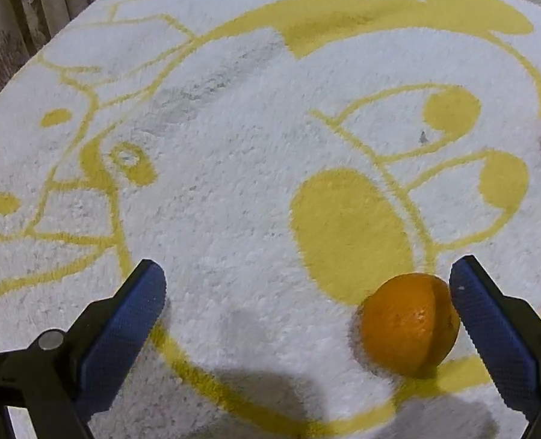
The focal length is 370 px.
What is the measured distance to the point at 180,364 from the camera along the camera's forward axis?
0.135 m

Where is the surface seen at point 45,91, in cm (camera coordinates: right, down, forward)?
(-17.2, -8.6, 22.8)

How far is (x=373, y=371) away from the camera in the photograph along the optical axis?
13.2 cm

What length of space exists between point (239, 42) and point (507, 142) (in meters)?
0.199

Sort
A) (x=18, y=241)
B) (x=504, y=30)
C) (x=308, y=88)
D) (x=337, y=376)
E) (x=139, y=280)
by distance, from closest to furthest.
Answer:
(x=139, y=280) → (x=337, y=376) → (x=18, y=241) → (x=308, y=88) → (x=504, y=30)

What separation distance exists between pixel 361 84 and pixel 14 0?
657mm

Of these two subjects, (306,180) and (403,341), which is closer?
(403,341)

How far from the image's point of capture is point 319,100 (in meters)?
0.216

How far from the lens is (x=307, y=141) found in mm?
198

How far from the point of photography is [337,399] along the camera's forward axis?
0.417ft

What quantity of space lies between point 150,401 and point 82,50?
10.60 inches

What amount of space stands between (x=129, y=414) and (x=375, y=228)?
0.441ft

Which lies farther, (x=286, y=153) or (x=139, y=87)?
(x=139, y=87)

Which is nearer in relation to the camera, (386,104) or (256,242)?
(256,242)

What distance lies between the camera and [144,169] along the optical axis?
0.616ft

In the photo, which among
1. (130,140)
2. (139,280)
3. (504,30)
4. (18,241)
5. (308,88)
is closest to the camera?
(139,280)

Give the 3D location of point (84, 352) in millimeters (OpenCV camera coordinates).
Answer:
(-42, 31, 72)

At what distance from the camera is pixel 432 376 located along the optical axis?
129 mm

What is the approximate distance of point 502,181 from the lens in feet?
0.591

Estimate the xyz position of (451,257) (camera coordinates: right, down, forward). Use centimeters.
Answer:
(8.3, 2.0, 15.8)

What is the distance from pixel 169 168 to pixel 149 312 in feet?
0.321

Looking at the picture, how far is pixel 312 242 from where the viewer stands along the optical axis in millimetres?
164

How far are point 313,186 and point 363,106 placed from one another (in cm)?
7.1
